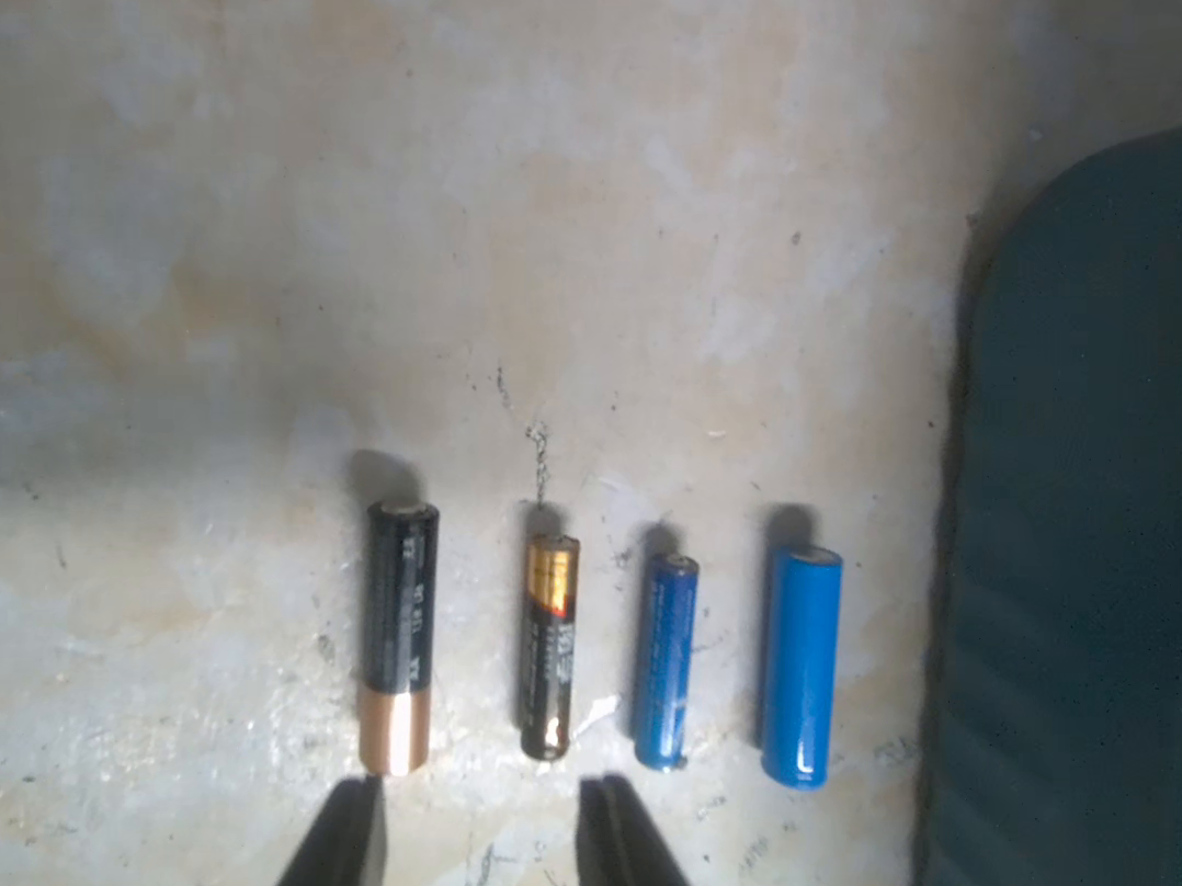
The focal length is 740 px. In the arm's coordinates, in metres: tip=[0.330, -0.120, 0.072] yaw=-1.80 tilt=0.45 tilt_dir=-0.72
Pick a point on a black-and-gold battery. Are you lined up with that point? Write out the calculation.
Black-and-gold battery: at (406, 522)
Going straight down, the gripper lands at: (442, 631)
Gap right in the image ≈ -0.009 m
Gap up in the image ≈ 0.025 m
Image right, in the arm's axes = (cos(yaw), sin(yaw)) = (cos(-1.80), sin(-1.80)) = (-0.227, -0.974)
Image up, in the arm's axes = (-sin(yaw), cos(yaw)) = (0.974, -0.227)
Move = gap right × image right + gap up × image up = -0.009 × (-0.227, -0.974) + 0.025 × (0.974, -0.227) = (0.026, 0.003) m
Goal = tip + move = (0.330, -0.120) + (0.026, 0.003) = (0.356, -0.117) m
Distance to move = √(0.026² + 0.003²) = 0.026 m
Lined up (within 0.02 m)? 0.026 ≥ 0.02, so no
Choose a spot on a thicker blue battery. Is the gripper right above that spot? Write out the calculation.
Thicker blue battery: at (807, 568)
Going straight down, the gripper lands at: (442, 631)
Gap right in the image ≈ 0.075 m
Gap up in the image ≈ 0.011 m
Image right, in the arm's axes = (cos(yaw), sin(yaw)) = (cos(-1.80), sin(-1.80)) = (-0.227, -0.974)
Image up, in the arm's axes = (-sin(yaw), cos(yaw)) = (0.974, -0.227)
Move = gap right × image right + gap up × image up = 0.075 × (-0.227, -0.974) + 0.011 × (0.974, -0.227) = (-0.006, -0.076) m
Goal = tip + move = (0.330, -0.120) + (-0.006, -0.076) = (0.324, -0.196) m
Distance to move = √((-0.006)² + (-0.076)²) = 0.076 m
Lined up (within 0.02 m)? 0.076 ≥ 0.02, so no
